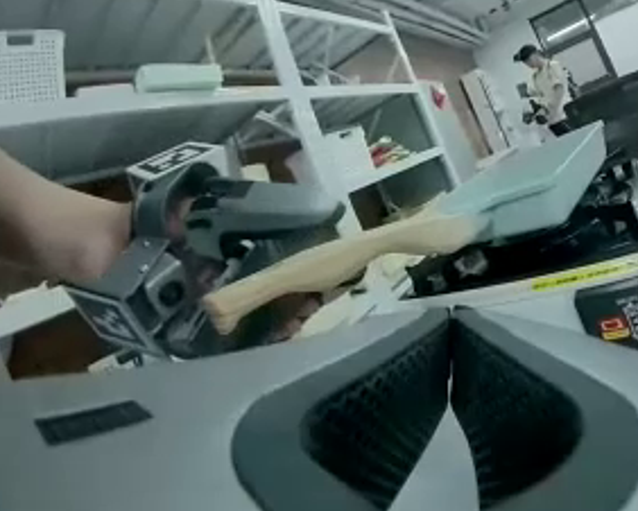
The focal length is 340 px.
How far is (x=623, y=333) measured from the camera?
15.2 cm

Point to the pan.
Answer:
(544,175)

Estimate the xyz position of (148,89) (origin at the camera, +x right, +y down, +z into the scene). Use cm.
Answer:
(-49.8, -40.8, 90.0)

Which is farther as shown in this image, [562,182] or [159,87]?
[159,87]

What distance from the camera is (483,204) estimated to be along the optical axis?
22.3 cm

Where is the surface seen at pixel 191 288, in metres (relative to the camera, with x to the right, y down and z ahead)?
(-0.082, 0.023, 0.240)

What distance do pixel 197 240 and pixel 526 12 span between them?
467.6 cm

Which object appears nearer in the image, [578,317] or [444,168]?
[578,317]

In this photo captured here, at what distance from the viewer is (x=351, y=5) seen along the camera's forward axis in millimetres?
2288

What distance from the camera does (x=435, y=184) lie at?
2.013 meters

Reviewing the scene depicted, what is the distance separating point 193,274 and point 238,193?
6.1cm

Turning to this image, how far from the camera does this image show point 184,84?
0.953 metres

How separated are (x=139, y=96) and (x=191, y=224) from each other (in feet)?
2.830

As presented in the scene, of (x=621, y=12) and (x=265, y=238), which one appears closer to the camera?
(x=265, y=238)

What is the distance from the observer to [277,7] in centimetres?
122.3

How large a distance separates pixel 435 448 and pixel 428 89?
2.213 meters

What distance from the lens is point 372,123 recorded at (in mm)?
2096

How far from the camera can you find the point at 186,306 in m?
0.238
